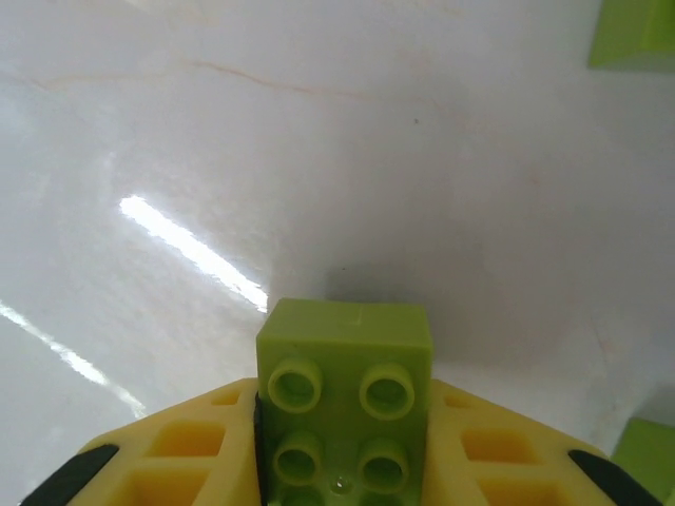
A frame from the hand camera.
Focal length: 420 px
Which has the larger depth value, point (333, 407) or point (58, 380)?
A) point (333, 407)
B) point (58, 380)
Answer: B
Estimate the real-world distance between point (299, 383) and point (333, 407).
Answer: 0.8 cm
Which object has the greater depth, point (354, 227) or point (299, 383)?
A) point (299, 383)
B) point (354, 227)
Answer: B
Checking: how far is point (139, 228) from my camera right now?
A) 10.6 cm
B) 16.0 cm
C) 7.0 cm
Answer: A
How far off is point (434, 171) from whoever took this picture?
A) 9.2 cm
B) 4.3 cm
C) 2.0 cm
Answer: A
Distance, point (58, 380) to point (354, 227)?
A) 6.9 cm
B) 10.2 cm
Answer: B
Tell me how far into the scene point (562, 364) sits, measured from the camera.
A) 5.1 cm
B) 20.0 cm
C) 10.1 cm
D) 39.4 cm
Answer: C
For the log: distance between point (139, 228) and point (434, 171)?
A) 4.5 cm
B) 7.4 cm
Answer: B
